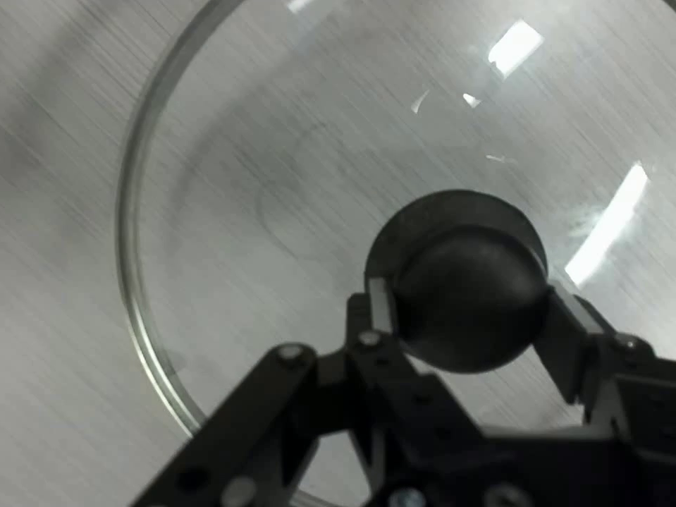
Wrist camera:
estimated depth of the point at (311, 429) = 116 mm.
the lid at (295, 203) depth from viewpoint = 285 mm.
nearer of the point at (163, 229) and the point at (570, 24) = The point at (570, 24).
range to the point at (621, 216) = 271 mm.
the point at (447, 29) depth = 262 mm.
the point at (163, 229) → the lid at (295, 203) length = 76 mm.
the point at (13, 29) range from camera = 281 mm.
distance camera to the point at (486, 126) = 268 mm.
